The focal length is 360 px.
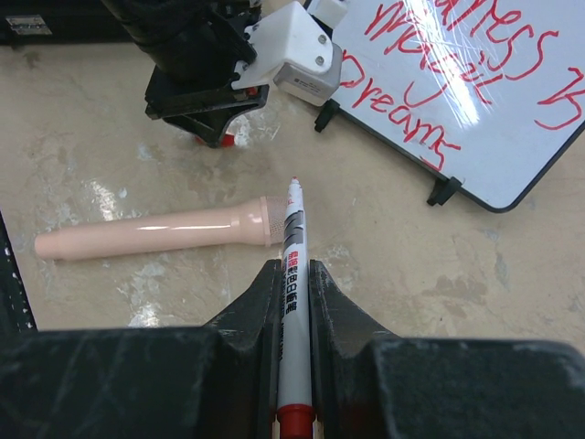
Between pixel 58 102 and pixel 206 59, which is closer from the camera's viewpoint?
pixel 206 59

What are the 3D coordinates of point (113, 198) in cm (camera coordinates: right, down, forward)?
(-18.4, -2.7, 35.3)

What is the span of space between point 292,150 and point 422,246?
17.4 cm

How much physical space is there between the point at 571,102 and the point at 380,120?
0.177 m

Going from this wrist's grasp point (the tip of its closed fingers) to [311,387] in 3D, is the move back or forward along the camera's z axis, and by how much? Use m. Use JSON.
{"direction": "back", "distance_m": 0.053}

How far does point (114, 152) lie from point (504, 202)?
15.95 inches

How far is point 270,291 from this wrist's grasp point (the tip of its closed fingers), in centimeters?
4.3

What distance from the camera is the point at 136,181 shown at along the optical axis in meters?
0.360

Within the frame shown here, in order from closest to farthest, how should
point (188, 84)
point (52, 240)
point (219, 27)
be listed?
1. point (219, 27)
2. point (188, 84)
3. point (52, 240)

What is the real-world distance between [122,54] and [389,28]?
28.8cm

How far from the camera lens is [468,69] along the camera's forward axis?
34.8cm

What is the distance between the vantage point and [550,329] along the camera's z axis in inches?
15.01

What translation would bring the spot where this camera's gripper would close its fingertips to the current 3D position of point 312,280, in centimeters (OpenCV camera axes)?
(0.6, 0.0, -2.9)

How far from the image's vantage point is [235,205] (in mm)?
369

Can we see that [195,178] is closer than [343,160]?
Yes

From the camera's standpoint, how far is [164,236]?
1.051 feet

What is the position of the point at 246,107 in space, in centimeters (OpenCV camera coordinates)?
(-4.2, -9.2, 28.0)

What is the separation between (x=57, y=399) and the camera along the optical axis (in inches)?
1.20

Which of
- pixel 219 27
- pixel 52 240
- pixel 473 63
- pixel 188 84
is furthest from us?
pixel 473 63

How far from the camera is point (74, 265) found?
1.091ft

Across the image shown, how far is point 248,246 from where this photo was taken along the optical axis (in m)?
0.359

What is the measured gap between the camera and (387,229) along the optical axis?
15.15 inches

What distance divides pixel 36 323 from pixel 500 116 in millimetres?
476

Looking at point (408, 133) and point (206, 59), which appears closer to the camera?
point (206, 59)

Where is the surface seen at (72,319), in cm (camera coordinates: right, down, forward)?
(-20.5, 8.5, 32.1)

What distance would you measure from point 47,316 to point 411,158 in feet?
1.261

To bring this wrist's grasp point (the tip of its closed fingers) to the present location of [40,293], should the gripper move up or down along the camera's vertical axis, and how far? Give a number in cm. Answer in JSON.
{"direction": "down", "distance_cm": 4.4}
